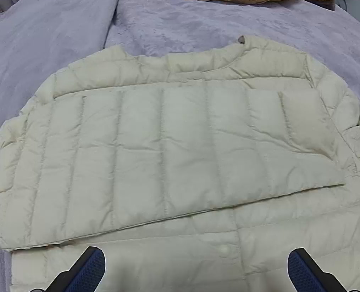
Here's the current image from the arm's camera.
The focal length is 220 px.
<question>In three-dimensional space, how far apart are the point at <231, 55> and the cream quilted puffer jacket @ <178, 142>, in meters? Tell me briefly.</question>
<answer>They're about 0.151 m apart.</answer>
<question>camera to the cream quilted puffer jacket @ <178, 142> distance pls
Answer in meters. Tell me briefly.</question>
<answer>It's about 0.195 m away.</answer>
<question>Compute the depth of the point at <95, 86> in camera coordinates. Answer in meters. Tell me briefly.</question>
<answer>0.241 m, roughly.</answer>
